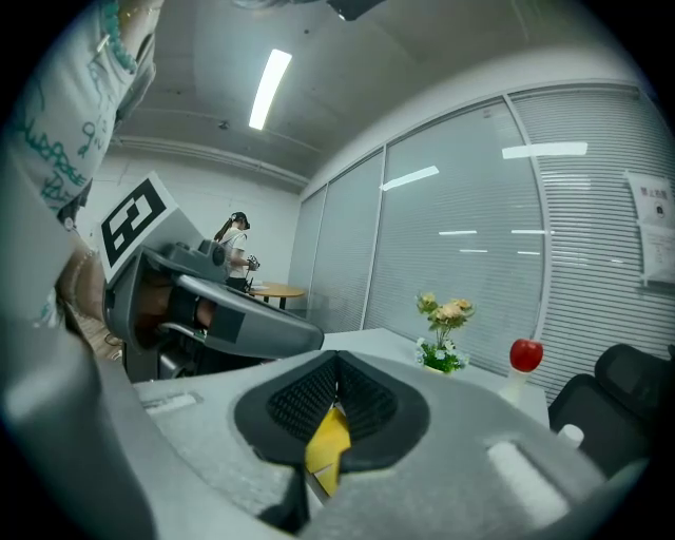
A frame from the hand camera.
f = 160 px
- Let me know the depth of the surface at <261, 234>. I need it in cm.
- 298.9 centimeters
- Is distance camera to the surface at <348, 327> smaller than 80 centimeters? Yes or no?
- No
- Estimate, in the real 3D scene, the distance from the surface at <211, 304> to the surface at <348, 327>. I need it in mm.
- 1508 millimeters
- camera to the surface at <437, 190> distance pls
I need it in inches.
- 35.4 inches
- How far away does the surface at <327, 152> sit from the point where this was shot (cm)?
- 250.8 centimeters
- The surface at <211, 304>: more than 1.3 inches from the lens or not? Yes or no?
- Yes
